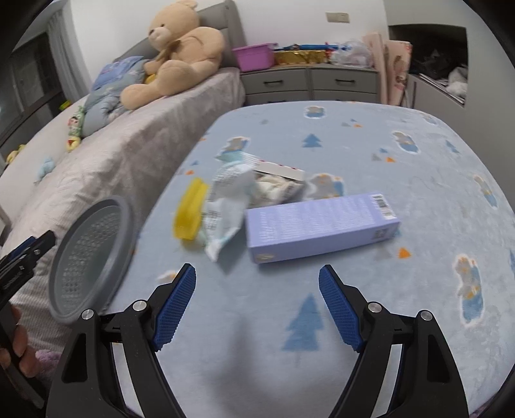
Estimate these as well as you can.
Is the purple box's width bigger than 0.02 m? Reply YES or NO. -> YES.
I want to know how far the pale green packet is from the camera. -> 0.190 m.
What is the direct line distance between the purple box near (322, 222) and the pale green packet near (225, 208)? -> 0.092 m.
